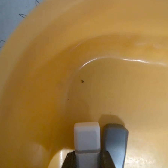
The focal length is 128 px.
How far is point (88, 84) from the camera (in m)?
0.092
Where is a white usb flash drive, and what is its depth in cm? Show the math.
Pixel: (86, 139)
Edges: (76, 159), (99, 158)
Span in the image = √((99 − 76)² + (159 − 158)²) = 23 px
True span ≈ 1.4 cm
Distance = focal length × true span ÷ span in the image = 128 × 1.4 ÷ 23 = 7.8 cm
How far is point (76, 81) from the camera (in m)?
0.092
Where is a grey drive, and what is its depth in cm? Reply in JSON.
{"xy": [115, 141], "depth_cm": 9.5}
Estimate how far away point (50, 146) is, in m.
0.098
